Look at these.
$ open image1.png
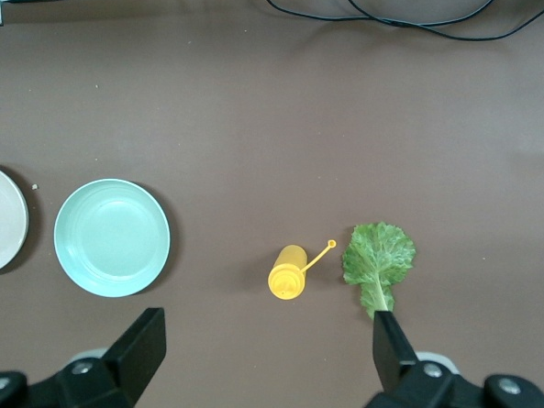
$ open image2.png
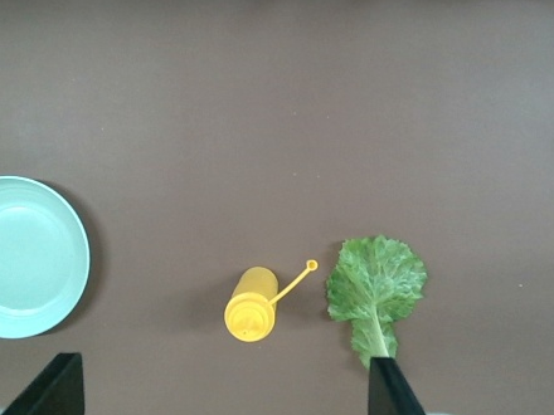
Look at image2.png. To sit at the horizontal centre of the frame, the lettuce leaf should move left.
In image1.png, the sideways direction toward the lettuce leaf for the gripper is right.
